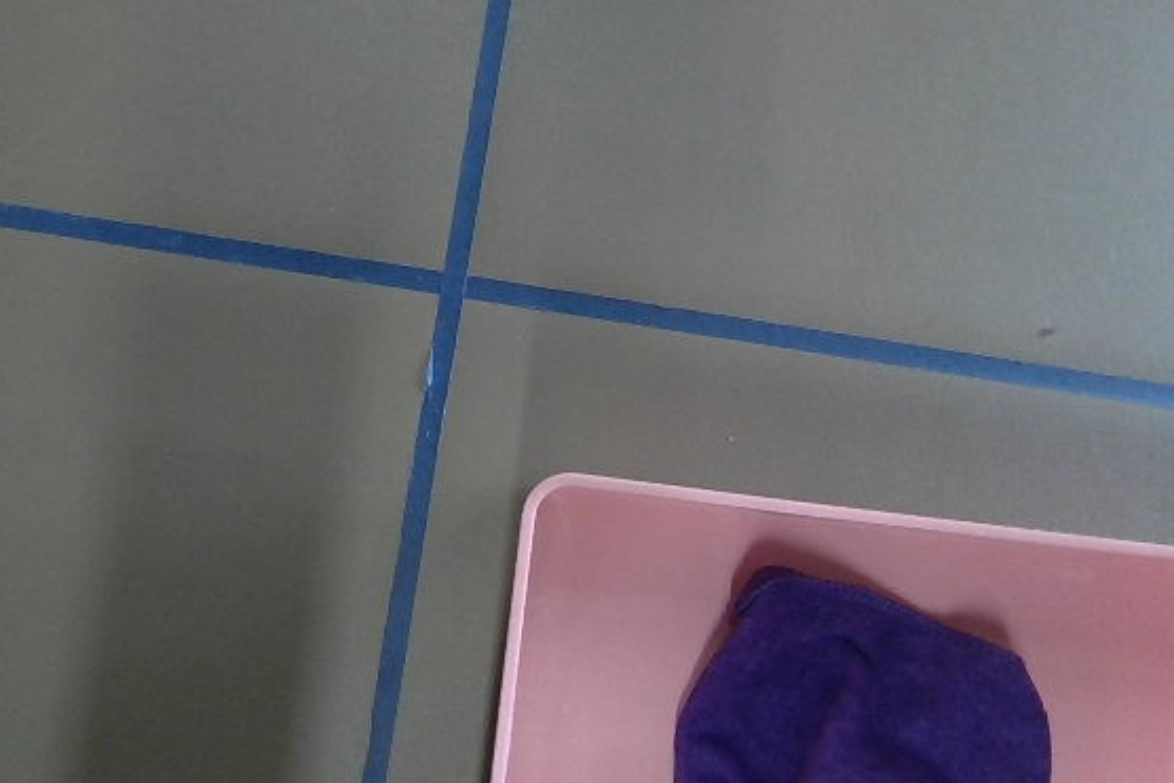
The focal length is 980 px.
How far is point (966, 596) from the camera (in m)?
0.413
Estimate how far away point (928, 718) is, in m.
0.390
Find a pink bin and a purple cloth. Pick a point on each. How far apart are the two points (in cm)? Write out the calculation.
Pink bin: pixel (628, 564), depth ~ 40.7 cm
Purple cloth: pixel (843, 703), depth ~ 39.1 cm
Gap in the image plane ~ 9.9 cm
Depth gap = 40.7 - 39.1 = 1.6 cm
Total distance = sqrt(gap in the image plane**2 + depth gap**2) = sqrt(9.9**2 + 1.6**2) = 10.0 cm
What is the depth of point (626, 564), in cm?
40.7
